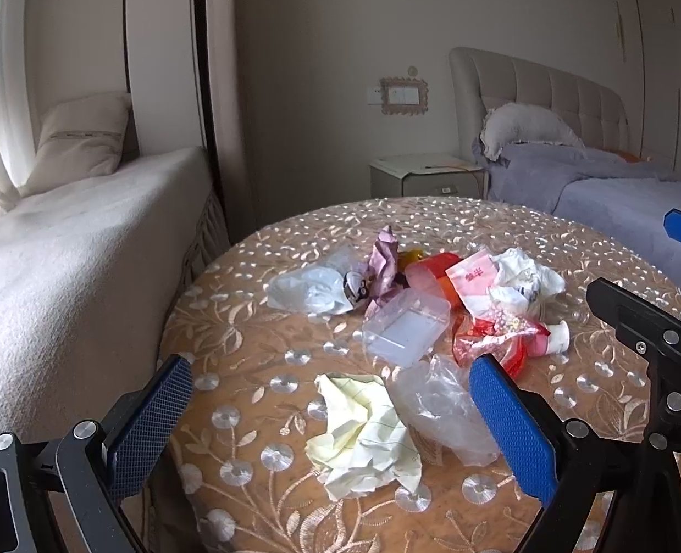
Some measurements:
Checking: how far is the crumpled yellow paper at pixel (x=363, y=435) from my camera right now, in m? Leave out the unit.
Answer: 0.165
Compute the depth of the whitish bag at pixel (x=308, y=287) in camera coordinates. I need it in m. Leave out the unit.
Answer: 0.352
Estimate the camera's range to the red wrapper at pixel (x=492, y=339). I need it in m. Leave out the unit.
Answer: 0.265
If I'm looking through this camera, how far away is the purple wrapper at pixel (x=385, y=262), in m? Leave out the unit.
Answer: 0.369
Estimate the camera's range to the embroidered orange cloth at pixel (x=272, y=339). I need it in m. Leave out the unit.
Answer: 0.340
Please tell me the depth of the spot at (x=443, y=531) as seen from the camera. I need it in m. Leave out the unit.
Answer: 0.162
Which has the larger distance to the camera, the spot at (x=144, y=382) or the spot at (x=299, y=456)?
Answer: spot at (x=144, y=382)
